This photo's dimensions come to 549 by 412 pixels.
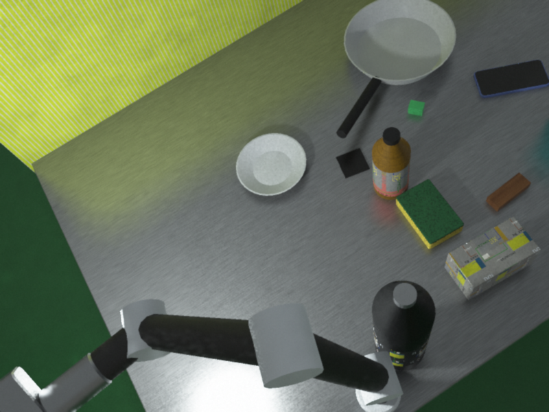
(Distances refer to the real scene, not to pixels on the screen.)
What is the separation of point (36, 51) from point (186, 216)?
0.438 m

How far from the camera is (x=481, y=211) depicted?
1093mm

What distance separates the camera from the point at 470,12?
1.300 meters

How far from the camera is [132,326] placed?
705 mm

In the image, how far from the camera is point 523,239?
982mm

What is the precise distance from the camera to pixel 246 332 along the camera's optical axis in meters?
0.552

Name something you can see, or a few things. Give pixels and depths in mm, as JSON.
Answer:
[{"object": "block", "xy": [416, 108], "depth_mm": 1192}, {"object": "pan", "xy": [396, 46], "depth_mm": 1291}, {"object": "plate", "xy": [271, 164], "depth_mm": 1215}]

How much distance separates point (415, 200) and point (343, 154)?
18.9cm

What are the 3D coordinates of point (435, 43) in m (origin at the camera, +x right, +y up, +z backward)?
(0.359, 0.362, -1.275)

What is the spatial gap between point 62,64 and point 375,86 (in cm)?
65.2

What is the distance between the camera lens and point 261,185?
1195mm

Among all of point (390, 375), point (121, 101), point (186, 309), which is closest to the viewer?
point (390, 375)

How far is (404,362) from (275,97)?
653 mm

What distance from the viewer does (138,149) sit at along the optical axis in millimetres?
1299

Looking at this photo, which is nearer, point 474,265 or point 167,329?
point 167,329

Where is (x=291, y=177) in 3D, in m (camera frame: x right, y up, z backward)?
(0.036, 0.059, -1.186)

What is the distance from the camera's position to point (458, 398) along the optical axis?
5.392 feet
